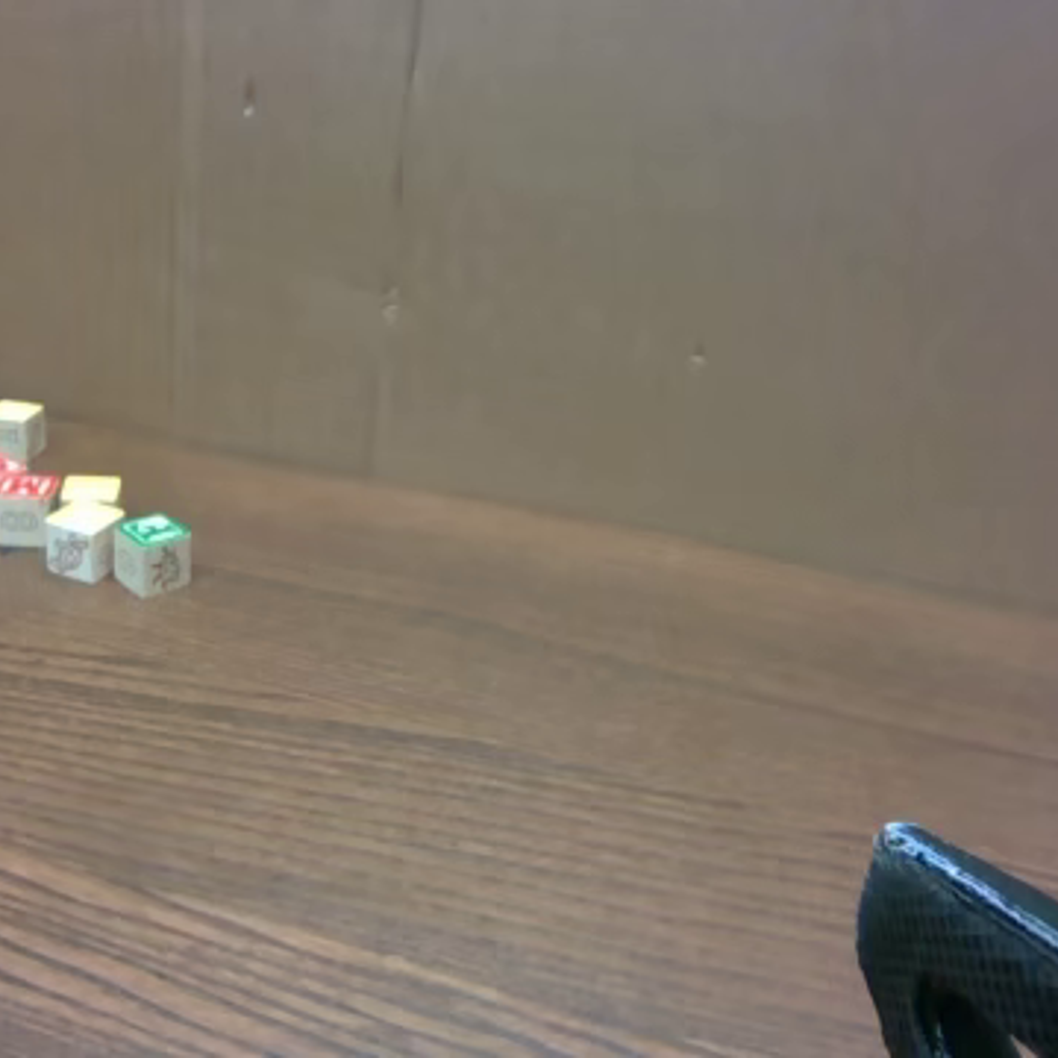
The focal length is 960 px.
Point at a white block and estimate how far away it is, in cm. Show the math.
Location: (80, 527)
Endpoints: (71, 578), (88, 504)
Apparent span = sqrt((88 - 71)^2 + (578 - 504)^2) = 76 px
Actual span: about 3.9 cm
Distance from the camera = focal length * actual span / apparent span = 960 * 3.9 / 76 = 49.3 cm
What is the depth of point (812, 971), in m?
0.317
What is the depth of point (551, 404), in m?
0.603
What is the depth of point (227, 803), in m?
0.361
